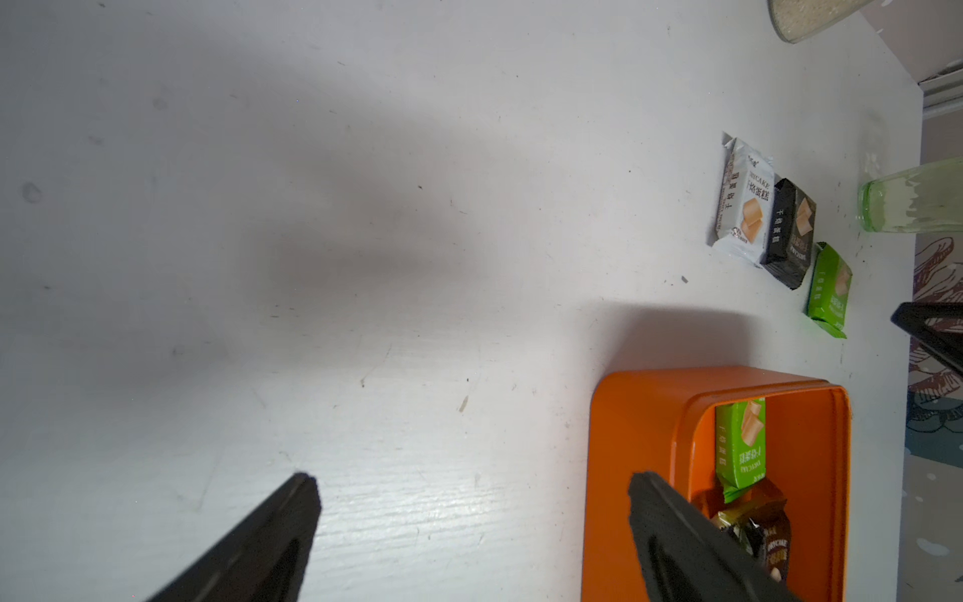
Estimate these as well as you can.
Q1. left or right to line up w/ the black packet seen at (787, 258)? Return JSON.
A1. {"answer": "right"}

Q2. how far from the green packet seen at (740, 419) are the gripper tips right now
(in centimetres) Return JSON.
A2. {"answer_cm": 24.6}

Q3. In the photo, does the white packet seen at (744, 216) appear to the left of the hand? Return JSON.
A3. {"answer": false}

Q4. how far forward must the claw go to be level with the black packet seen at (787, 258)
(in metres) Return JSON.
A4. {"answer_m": 0.204}

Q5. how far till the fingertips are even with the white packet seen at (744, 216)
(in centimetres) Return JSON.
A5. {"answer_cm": 19.0}

